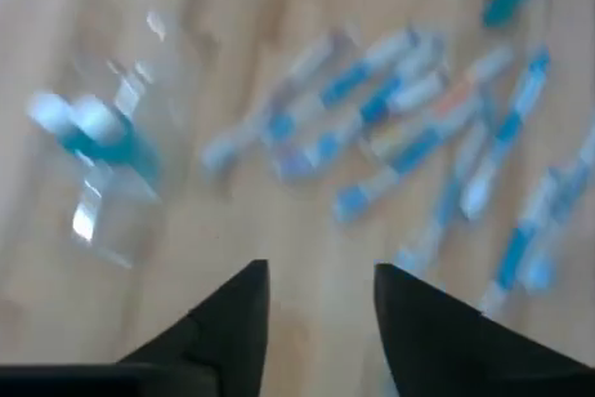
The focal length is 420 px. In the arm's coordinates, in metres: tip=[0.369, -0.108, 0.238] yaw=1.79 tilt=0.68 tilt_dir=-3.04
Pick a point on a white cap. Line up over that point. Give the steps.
White cap: at (93, 116)
Spot straight below the gripper: (274, 323)
Offset right in the picture ≈ -0.130 m
Offset up in the picture ≈ 0.137 m
Picture right, in the arm's axes = (cos(yaw), sin(yaw)) = (cos(1.79), sin(1.79)) = (-0.217, 0.976)
Picture up, in the arm's axes = (-sin(yaw), cos(yaw)) = (-0.976, -0.217)
Move = offset right · picture right + offset up · picture up = -0.130 · (-0.217, 0.976) + 0.137 · (-0.976, -0.217) = (-0.106, -0.157) m
New position = tip + move = (0.369, -0.108) + (-0.106, -0.157) = (0.263, -0.265) m
Length of the move = √((-0.106)² + (-0.157)²) = 0.189 m
Lined up before moving (within 0.02 m)? 0.189 ≥ 0.02, so no
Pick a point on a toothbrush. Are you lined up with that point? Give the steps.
Toothbrush: at (533, 77)
Spot straight below the gripper: (274, 323)
Offset right in the picture ≈ 0.238 m
Offset up in the picture ≈ 0.216 m
Picture right, in the arm's axes = (cos(yaw), sin(yaw)) = (cos(1.79), sin(1.79)) = (-0.217, 0.976)
Picture up, in the arm's axes = (-sin(yaw), cos(yaw)) = (-0.976, -0.217)
Move = offset right · picture right + offset up · picture up = 0.238 · (-0.217, 0.976) + 0.216 · (-0.976, -0.217) = (-0.262, 0.185) m
New position = tip + move = (0.369, -0.108) + (-0.262, 0.185) = (0.107, 0.077) m
Length of the move = √((-0.262)² + 0.185²) = 0.321 m
Lined up (within 0.02 m)? 0.321 ≥ 0.02, so no
